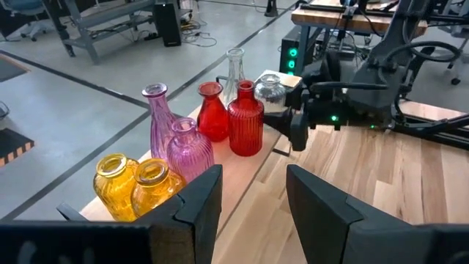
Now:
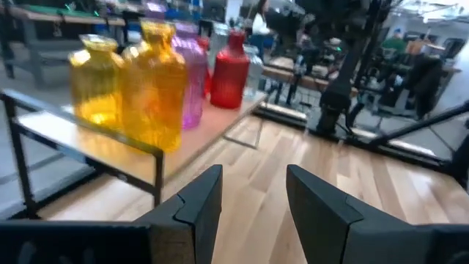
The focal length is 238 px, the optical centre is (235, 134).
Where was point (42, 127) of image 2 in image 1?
hidden
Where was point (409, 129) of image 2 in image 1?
out of view
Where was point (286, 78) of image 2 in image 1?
[334, 22]
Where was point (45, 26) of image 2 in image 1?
[83, 0]
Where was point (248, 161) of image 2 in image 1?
[279, 174]
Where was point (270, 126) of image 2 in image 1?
hidden
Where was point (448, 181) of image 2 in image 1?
out of view
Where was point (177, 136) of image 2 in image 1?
hidden
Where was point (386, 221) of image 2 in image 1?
on the gripper
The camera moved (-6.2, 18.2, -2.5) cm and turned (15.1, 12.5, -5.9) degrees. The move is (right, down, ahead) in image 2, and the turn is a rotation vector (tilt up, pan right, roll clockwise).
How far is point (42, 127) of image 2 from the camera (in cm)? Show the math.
In image 1: hidden, so can't triangulate
Depth ≈ 25.6 cm
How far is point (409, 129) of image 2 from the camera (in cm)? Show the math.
In image 1: out of view, so can't triangulate
Depth ≈ 66.3 cm
